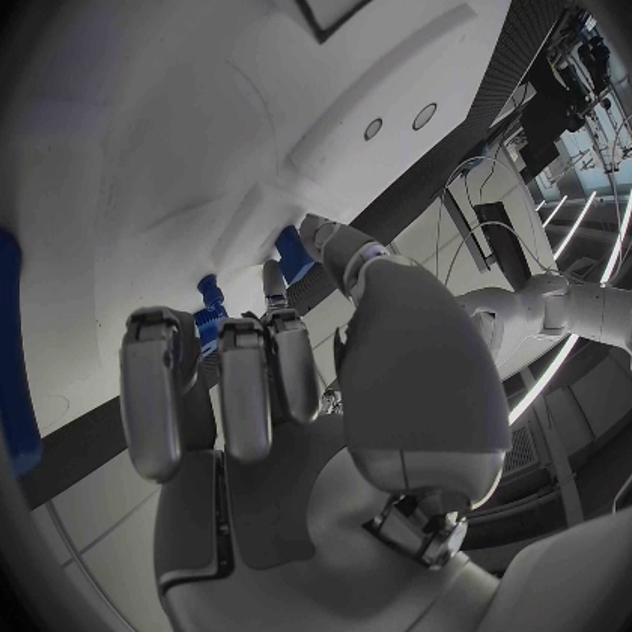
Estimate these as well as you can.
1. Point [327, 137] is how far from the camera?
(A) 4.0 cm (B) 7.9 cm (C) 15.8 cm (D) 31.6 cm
B
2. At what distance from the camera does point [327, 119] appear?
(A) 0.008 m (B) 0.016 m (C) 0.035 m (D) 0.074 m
D
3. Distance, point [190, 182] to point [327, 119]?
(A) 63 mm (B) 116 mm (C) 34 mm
A
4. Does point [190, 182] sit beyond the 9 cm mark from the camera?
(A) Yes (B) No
B
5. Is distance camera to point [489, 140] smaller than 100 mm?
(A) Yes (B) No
B
